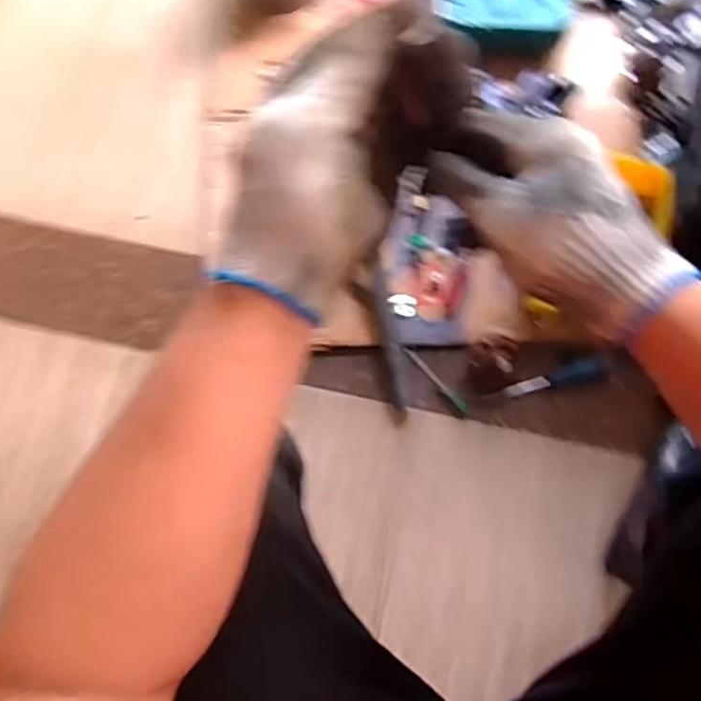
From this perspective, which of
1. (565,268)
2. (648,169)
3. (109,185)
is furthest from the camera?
(109,185)

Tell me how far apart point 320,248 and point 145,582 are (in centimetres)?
17.2

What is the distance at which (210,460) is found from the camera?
311 millimetres

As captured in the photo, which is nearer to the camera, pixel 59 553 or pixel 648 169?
pixel 59 553

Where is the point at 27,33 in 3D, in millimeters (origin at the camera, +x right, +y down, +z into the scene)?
(-501, -497, 1087)

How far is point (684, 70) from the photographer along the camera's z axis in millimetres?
964

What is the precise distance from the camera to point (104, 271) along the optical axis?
94.0 cm

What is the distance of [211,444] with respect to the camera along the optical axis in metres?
0.309

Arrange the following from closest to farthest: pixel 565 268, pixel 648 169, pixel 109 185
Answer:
pixel 565 268
pixel 648 169
pixel 109 185

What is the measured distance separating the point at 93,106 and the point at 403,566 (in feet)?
2.731

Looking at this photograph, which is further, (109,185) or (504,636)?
(109,185)

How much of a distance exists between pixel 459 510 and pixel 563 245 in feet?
2.041

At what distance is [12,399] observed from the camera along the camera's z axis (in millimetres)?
961

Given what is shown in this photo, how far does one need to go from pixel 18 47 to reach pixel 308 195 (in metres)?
1.019

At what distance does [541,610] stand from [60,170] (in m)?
0.936

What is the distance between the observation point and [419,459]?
2.817 feet

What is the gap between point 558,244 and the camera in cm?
28.6

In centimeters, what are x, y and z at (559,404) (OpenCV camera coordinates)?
(28.9, 7.5, 86.1)

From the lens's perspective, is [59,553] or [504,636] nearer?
[59,553]

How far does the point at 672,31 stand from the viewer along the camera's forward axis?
3.178ft

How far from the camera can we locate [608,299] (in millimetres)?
285

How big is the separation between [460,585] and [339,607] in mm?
411

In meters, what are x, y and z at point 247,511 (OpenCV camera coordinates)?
(-0.052, 0.083, 0.337)
